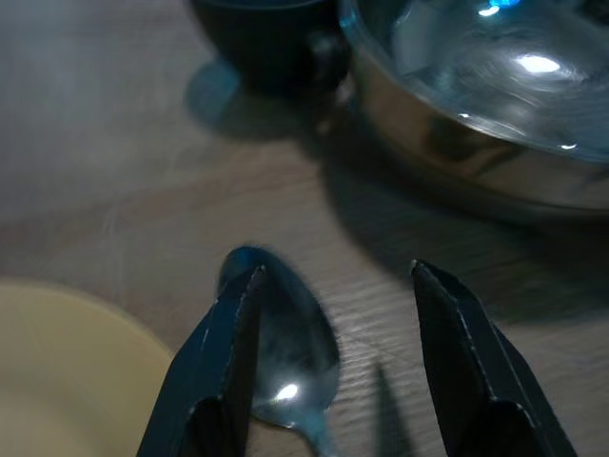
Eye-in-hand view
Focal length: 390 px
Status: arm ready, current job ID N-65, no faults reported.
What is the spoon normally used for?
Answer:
Eating or stirring food
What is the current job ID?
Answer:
The current job ID is N-65.
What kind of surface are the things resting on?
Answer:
They are resting on a brownish surface that looks like wood.
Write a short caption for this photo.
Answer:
A gripper hovers over a table with tableware and a shiny metal bowl in dim light.
In this picture, how far from the camera is pixel (92, 425)? Answer in a sentence.
Answer:
In camera coordinates, pixel (92, 425) has a depth of 4.6 in.
